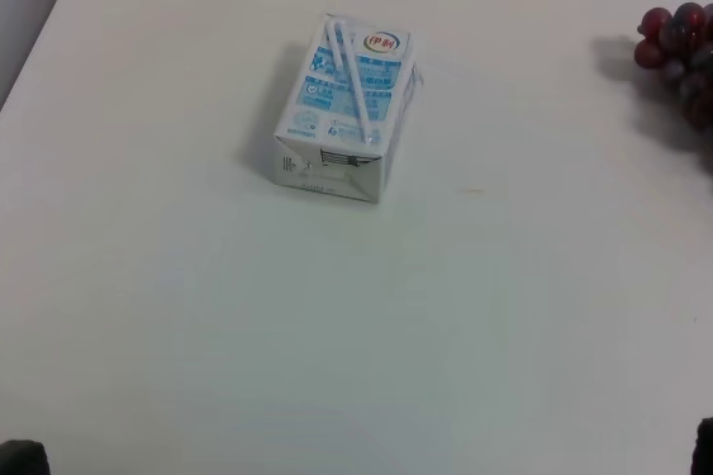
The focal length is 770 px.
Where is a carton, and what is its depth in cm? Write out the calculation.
Location: (346, 107)
Edge pixels: (318, 192), (374, 25)
Size in pixels = √((374 − 318)² + (192 − 25)²) = 176 px
Physical size ≈ 10.7 cm
Distance = focal length × physical size ÷ size in pixels = 770 × 10.7 ÷ 176 = 46.8 cm
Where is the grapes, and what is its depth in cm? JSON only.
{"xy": [707, 76], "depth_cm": 45.1}
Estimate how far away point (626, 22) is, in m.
0.532
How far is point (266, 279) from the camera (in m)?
0.421
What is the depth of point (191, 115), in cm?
47.8
